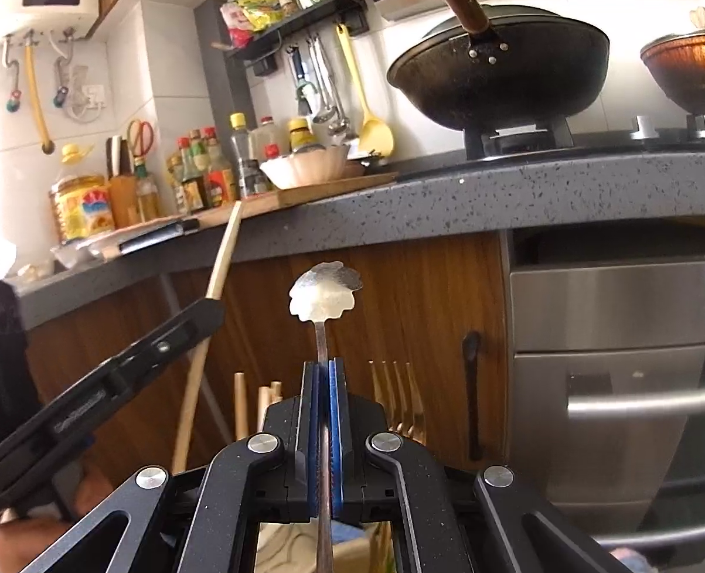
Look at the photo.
Prompt: Need to know how much deeper the spot at pixel (440, 26) is than the spot at pixel (404, 480). In cm, please. Round it.
Response: Depth difference is 30 cm.

Prompt: Tell me the distance from the camera to the spot at pixel (474, 60). In cm, please. Round it.
Response: Maybe 34 cm.

Prompt: How far from the camera would you say the spot at pixel (503, 303) is (cm)? Round it.
Response: That's 29 cm.

